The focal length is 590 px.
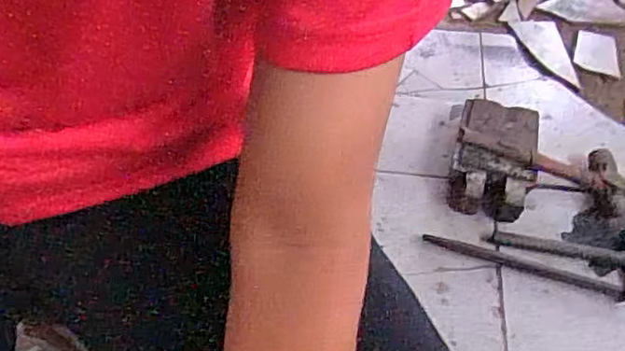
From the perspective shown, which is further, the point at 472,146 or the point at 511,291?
the point at 472,146

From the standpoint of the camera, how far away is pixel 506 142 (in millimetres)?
891

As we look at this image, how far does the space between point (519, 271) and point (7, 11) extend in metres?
0.712

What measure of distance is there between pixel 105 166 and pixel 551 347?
62.5cm

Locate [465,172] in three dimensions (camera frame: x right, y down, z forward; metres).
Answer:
(0.233, -0.005, 0.894)

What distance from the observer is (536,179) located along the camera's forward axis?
87.2 cm

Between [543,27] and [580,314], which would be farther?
[543,27]

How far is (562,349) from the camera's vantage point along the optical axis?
2.471 ft

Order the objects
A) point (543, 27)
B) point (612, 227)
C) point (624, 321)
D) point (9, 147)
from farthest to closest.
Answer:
point (543, 27) > point (612, 227) > point (624, 321) > point (9, 147)

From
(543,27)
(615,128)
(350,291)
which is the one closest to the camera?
(350,291)

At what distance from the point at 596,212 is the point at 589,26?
1.539ft

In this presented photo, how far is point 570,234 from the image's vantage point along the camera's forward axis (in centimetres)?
86.2

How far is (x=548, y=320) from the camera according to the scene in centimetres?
77.6

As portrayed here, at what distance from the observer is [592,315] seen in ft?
2.556

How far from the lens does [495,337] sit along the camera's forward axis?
0.772m

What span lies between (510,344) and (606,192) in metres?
0.298

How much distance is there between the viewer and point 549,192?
35.37 inches

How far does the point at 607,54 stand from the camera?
1.119 metres

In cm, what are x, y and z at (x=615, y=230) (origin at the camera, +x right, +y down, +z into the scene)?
(43.7, 7.9, 84.9)

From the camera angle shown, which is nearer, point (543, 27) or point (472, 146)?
point (472, 146)

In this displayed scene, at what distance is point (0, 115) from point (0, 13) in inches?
2.24

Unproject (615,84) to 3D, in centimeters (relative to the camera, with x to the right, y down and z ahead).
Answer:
(55.2, -16.6, 107.3)

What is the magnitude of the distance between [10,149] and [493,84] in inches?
35.72
